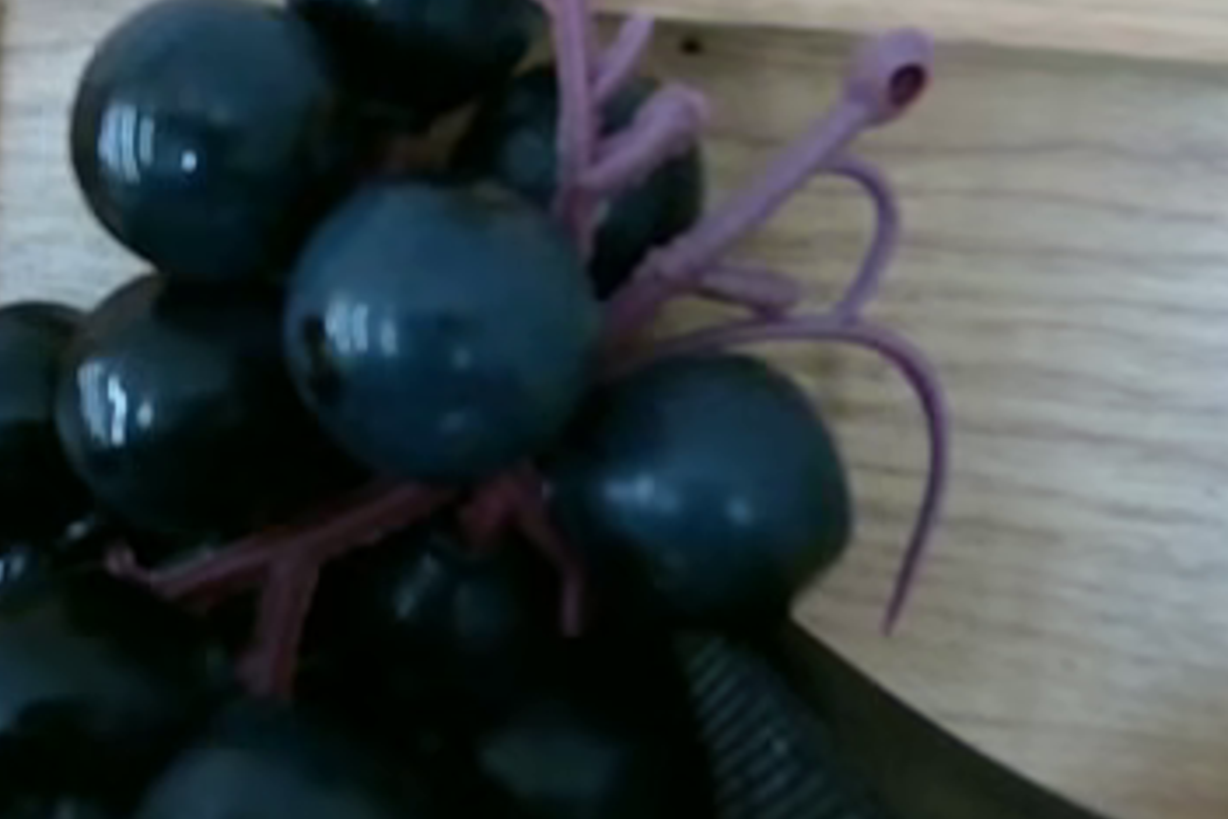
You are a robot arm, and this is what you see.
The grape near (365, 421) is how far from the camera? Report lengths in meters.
0.083 meters
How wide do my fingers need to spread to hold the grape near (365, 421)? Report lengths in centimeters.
2.0 centimeters
